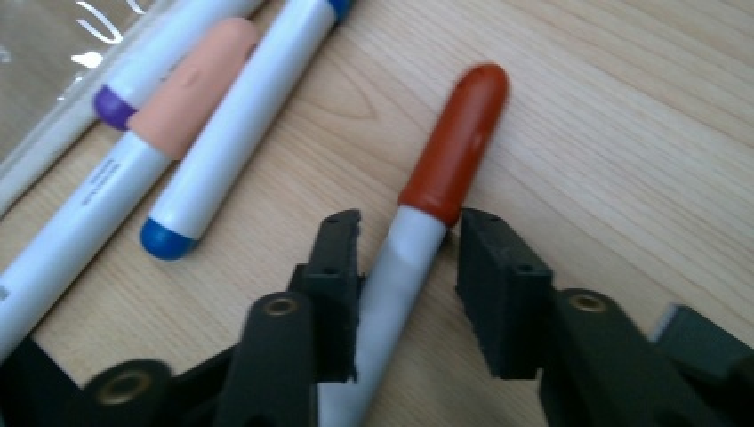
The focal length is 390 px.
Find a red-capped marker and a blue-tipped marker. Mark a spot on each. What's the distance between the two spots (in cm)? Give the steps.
Red-capped marker: pixel (450, 152), depth ≈ 10.7 cm
Blue-tipped marker: pixel (240, 125), depth ≈ 11.0 cm
Offset across the image ≈ 6.0 cm
Depth offset = 11.0 - 10.7 = 0.3 cm
Total distance = sqrt(offset across the image^2 + depth offset^2) = sqrt(6.0^2 + 0.3^2) = 6.0 cm
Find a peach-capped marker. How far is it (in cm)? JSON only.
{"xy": [191, 88], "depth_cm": 11.2}
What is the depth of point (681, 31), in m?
0.118
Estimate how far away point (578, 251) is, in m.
0.110
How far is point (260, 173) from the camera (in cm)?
12.2
